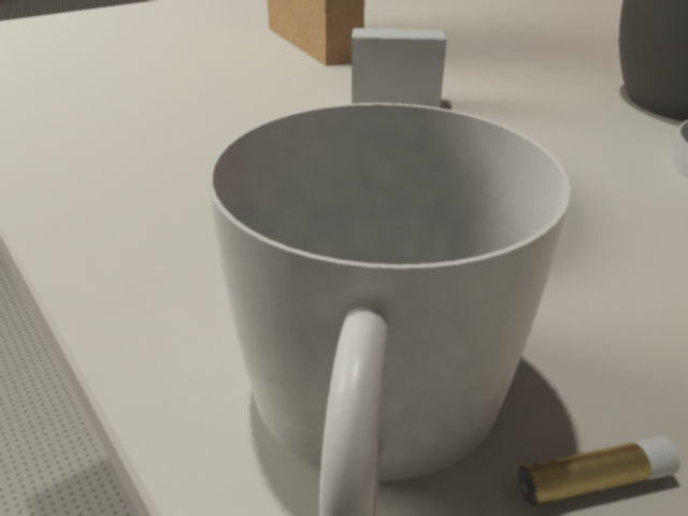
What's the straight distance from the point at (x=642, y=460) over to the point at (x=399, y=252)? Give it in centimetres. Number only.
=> 10.3
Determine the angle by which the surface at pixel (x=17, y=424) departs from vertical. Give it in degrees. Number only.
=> 90
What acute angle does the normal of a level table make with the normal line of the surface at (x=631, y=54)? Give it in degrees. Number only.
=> 76
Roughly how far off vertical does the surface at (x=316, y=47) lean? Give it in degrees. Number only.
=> 0
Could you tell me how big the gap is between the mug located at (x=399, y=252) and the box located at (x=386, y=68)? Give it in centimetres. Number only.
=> 20.2
